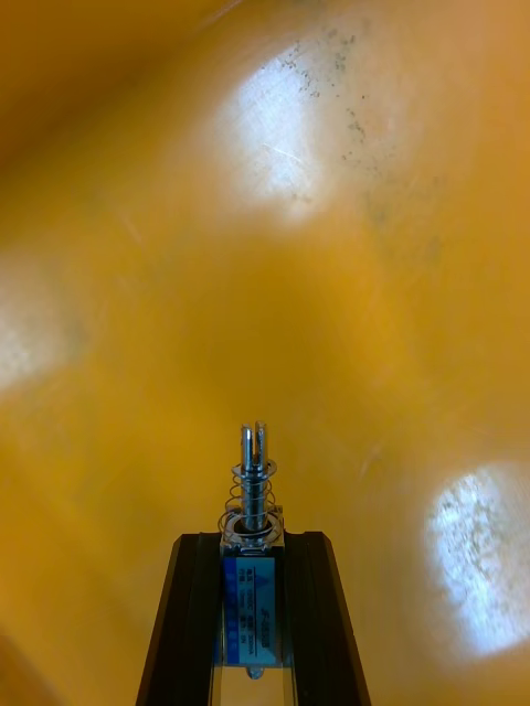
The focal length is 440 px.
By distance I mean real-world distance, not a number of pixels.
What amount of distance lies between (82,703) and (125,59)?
23.5cm

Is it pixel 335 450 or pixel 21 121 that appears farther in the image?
pixel 335 450

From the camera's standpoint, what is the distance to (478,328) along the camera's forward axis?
0.429 feet

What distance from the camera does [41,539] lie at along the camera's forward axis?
15.8cm

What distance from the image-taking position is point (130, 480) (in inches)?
5.89

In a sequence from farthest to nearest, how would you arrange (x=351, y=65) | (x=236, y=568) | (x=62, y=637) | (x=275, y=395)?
(x=62, y=637) → (x=275, y=395) → (x=351, y=65) → (x=236, y=568)

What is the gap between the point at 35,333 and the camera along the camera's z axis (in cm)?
13.8

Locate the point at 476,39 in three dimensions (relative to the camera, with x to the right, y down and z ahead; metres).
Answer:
(0.058, -0.079, 0.112)

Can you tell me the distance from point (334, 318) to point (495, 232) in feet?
0.170

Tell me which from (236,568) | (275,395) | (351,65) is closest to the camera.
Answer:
(236,568)

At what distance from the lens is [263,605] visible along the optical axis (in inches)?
3.59

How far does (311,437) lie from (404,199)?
0.257ft

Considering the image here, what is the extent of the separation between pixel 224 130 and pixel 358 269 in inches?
2.16

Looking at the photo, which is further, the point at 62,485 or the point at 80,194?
the point at 62,485

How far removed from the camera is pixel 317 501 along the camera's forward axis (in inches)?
5.83

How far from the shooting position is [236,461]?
146 mm

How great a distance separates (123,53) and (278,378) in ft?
0.327

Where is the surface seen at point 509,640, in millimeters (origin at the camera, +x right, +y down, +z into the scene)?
(94, 110, 158)

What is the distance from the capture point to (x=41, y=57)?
0.333 feet

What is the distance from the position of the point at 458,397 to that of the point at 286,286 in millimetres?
65

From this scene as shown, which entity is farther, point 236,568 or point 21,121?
point 21,121

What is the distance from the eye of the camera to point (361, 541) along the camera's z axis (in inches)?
5.95

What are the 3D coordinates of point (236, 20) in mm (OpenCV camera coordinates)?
(-5, -85, 114)
